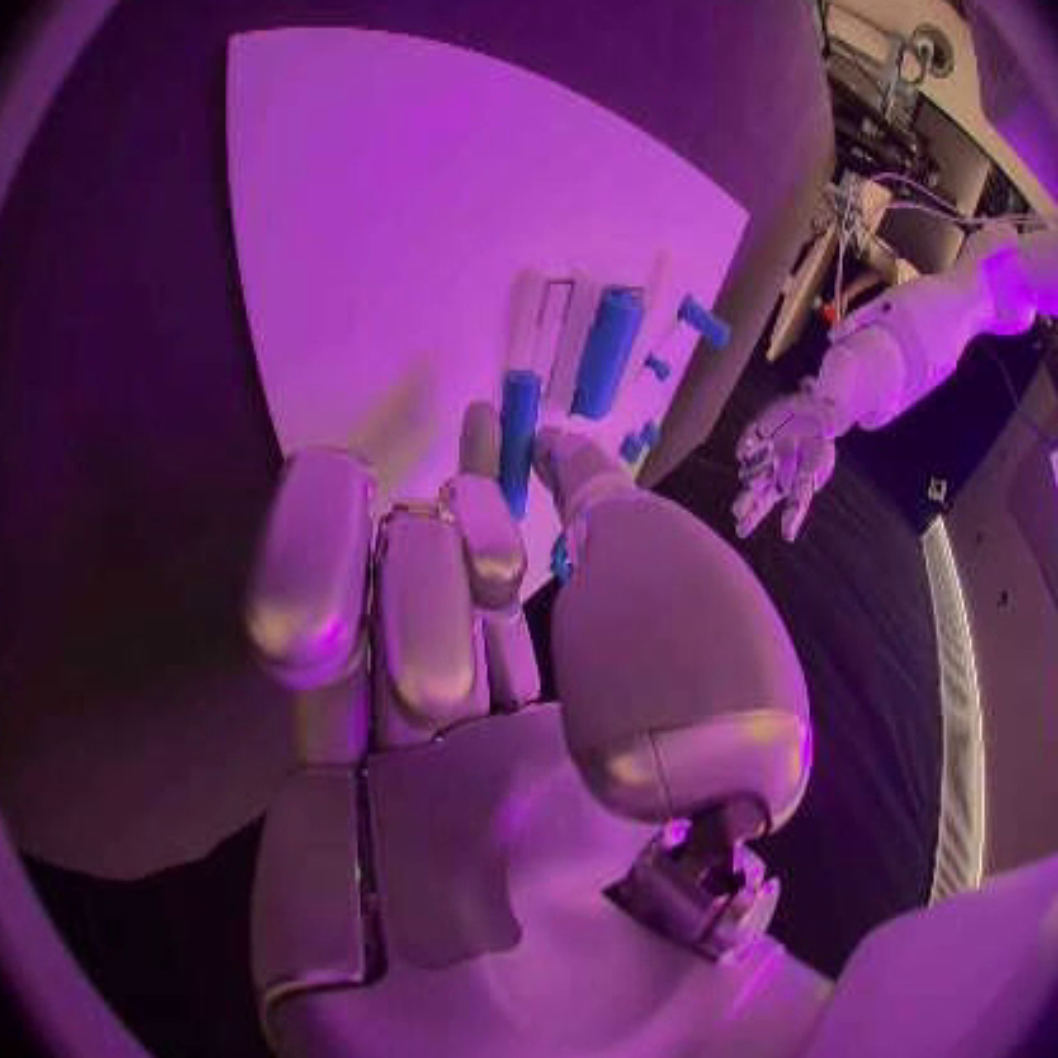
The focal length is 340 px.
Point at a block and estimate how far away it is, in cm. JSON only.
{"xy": [610, 348], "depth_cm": 16.9}
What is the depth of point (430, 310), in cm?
11.8
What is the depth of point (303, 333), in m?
0.087
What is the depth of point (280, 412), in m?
0.094
